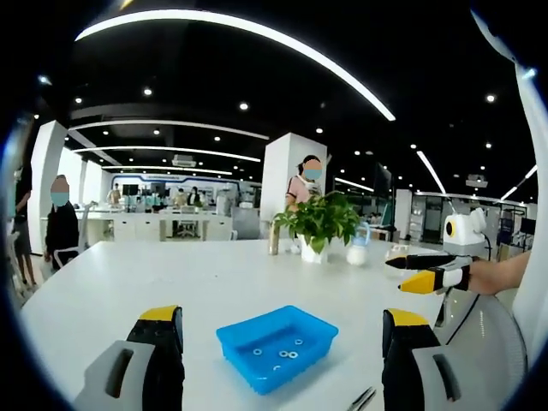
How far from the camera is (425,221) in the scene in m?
4.490

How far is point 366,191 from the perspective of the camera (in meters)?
5.058

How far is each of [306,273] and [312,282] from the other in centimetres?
8.7

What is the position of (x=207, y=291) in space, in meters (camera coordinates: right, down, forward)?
(-0.220, 0.195, 0.453)

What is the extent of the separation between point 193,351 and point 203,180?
5470mm

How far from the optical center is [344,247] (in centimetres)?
119.7

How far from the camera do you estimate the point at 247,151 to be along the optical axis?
456.2 centimetres

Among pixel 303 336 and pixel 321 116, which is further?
pixel 321 116

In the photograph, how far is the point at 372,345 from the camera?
262 mm

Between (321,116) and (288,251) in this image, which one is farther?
(321,116)

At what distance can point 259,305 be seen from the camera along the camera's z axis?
41.9 centimetres

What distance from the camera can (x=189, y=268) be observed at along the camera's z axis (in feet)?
1.952

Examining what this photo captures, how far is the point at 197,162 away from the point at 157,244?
4.944m

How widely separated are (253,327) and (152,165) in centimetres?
615.8

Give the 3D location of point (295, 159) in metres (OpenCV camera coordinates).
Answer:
(0.196, -1.147, 3.126)

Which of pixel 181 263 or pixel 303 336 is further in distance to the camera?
pixel 181 263

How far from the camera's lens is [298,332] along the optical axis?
0.314 meters
